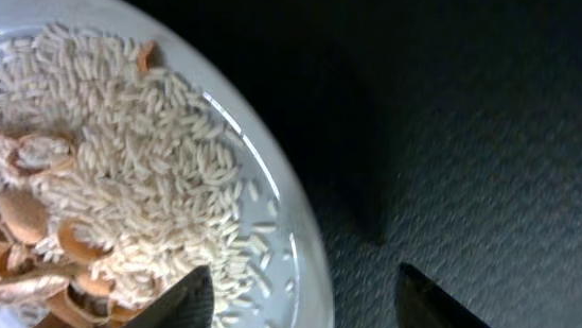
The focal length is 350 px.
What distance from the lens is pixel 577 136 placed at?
9.0cm

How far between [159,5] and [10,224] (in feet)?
0.278

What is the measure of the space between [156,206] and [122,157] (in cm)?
1.8

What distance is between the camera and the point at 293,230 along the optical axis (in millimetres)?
108

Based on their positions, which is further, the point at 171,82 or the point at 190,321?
the point at 171,82

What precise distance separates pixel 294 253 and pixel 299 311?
0.068ft

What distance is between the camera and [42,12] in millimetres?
106

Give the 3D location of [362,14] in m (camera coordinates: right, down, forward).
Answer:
(0.020, -0.042, 0.095)

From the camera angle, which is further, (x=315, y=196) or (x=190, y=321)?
(x=315, y=196)

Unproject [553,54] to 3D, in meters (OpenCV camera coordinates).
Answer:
(0.070, -0.029, 0.087)

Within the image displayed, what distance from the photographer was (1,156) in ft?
0.375

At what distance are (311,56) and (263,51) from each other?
0.015 meters

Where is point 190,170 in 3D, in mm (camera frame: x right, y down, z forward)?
(-31, 2, 108)

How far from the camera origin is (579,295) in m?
0.100

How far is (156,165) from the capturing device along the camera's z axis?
10.9cm

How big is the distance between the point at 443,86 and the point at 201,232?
8.6 cm

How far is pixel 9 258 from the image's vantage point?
121 mm

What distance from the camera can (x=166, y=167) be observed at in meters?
0.108

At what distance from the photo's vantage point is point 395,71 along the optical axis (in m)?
0.097

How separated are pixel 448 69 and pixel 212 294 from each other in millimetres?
91
